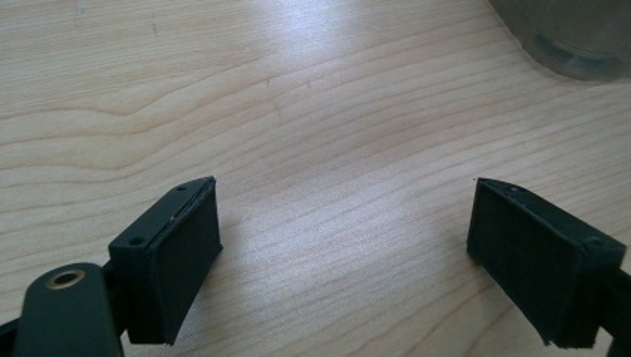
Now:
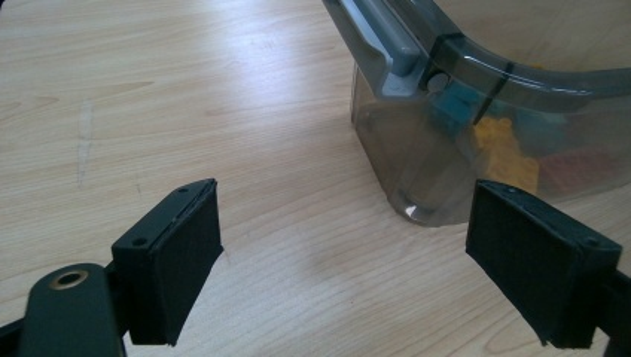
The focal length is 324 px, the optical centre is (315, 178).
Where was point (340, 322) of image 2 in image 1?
[456, 206]
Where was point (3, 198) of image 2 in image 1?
out of view
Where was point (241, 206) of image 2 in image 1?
[297, 51]
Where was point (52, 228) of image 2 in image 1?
[40, 70]
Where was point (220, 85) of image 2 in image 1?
out of view
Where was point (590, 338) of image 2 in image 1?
on the gripper
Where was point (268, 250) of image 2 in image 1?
[338, 106]
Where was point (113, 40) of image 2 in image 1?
out of view
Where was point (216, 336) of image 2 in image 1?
[261, 214]
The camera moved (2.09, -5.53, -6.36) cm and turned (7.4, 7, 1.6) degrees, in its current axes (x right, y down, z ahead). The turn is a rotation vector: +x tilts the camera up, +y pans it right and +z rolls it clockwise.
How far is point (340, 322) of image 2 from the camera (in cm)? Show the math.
In image 1: (456, 206)
Lens distortion: small
Corrected for the turn = (456, 206) rotated by (-7.4, -7, -1.6) degrees = (414, 243)
Shift in y = 243 - 322 = -79 px
Pixels from centre = 243 - 178 = 65 px
Depth = (focal length * move down - pixels from centre * move ahead) / shift = (324 * (-5.53) - 65 * (-6.36)) / (-79) = (-1791.72 - (-413.4)) / (-79) = -1378.32 / (-79) = 17.4 cm
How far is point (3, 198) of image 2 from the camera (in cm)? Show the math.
In image 1: out of view, so can't triangulate
Depth by eye: about 19.9 cm
